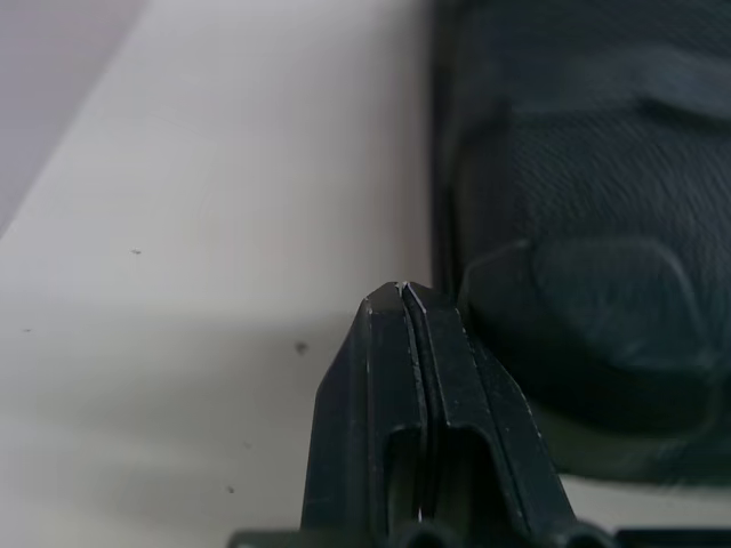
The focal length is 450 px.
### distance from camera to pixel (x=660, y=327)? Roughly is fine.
I'd say 63 millimeters.

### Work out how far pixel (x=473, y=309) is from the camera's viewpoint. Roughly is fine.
Depth: 79 millimeters.

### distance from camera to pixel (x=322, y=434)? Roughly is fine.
About 60 millimeters.

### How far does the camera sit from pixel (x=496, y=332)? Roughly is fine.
75 millimeters or so.

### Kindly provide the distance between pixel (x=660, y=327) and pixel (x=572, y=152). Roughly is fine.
I get 33 millimeters.

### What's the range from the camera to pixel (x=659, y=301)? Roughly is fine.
65 millimeters, roughly.

